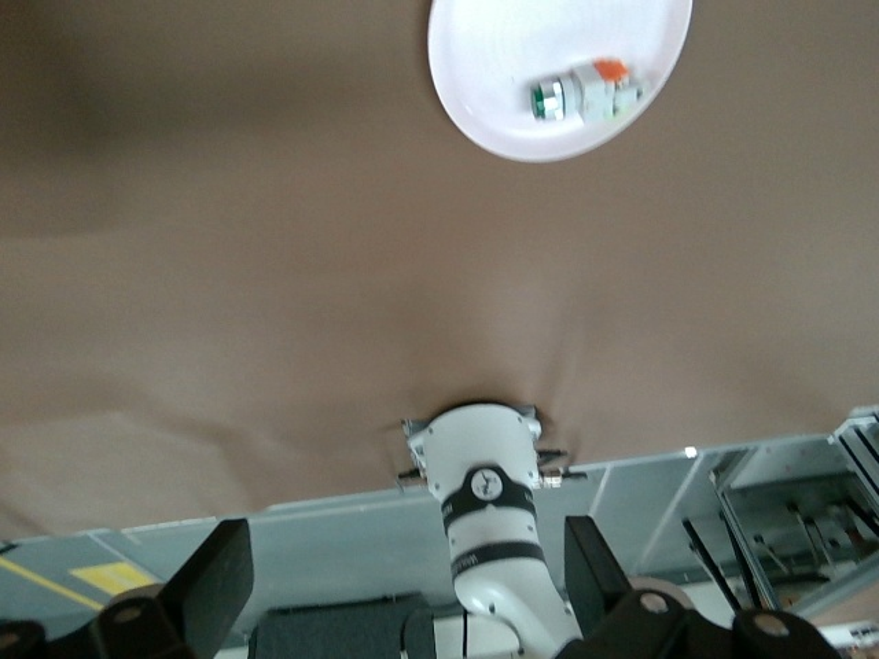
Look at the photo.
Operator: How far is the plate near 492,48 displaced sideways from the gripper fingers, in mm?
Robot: Just about 49 millimetres right.
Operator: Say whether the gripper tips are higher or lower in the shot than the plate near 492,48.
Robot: In the shot, the gripper tips appear lower than the plate near 492,48.
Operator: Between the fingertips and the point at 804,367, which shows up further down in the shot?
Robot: The fingertips are further down in the shot.
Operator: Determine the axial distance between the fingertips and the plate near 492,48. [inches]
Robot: Roughly 9.8 inches.
